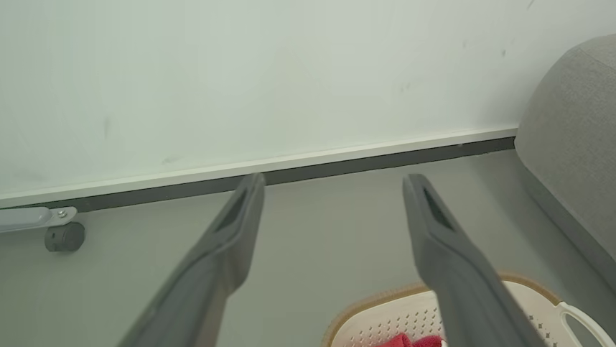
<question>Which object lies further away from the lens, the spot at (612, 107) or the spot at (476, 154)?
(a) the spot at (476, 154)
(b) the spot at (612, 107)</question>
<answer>(a)</answer>
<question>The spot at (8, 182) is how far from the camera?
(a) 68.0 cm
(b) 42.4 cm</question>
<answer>(a)</answer>
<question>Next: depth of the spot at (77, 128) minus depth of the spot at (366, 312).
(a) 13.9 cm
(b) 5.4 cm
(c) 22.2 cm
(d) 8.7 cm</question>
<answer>(c)</answer>
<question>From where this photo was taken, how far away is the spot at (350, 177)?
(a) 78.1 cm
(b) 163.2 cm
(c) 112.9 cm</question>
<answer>(a)</answer>
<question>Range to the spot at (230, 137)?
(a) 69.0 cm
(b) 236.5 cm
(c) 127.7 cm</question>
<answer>(a)</answer>
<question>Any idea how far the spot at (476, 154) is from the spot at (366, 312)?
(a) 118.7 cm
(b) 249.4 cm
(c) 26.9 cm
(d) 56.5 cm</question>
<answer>(d)</answer>
